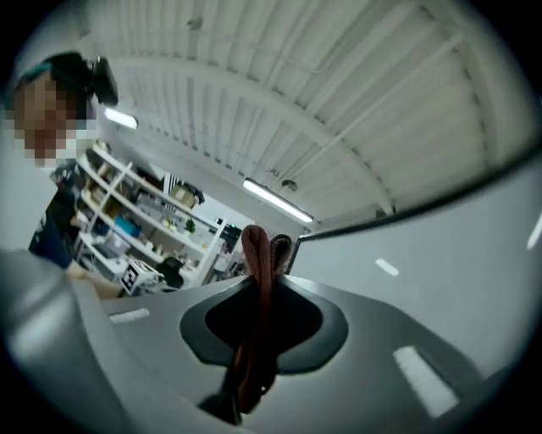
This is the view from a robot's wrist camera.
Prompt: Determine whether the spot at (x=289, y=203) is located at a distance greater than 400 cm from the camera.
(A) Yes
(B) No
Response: B

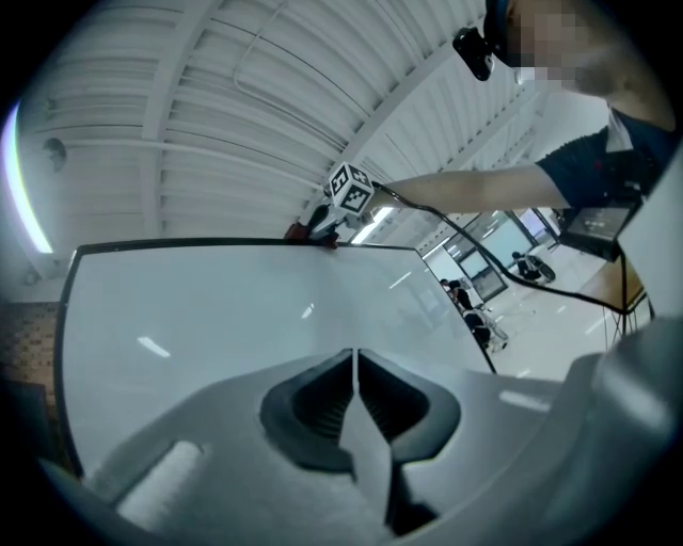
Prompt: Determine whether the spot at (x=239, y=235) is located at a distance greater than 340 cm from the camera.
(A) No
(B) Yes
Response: A

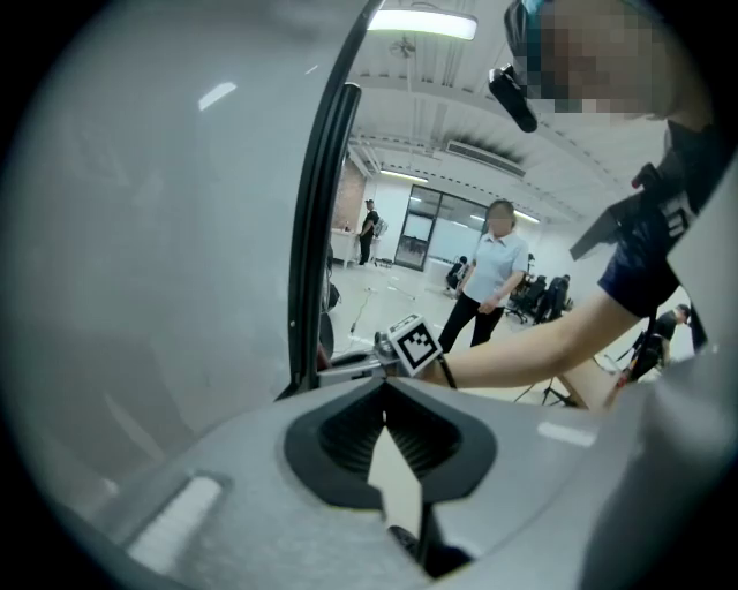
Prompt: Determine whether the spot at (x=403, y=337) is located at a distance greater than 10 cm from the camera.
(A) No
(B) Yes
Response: B

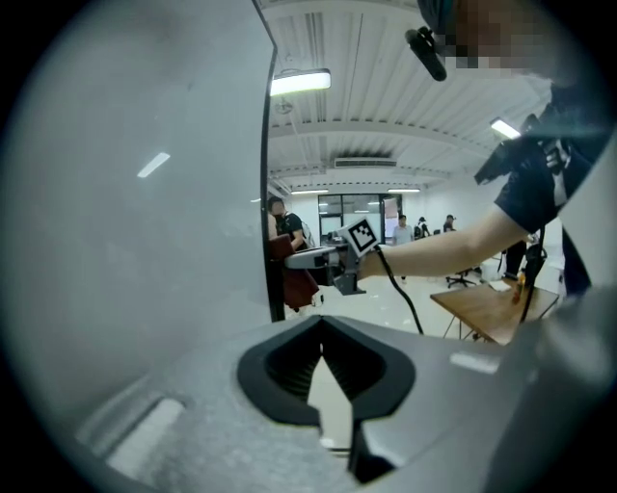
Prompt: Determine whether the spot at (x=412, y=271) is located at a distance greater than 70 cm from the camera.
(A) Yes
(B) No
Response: B

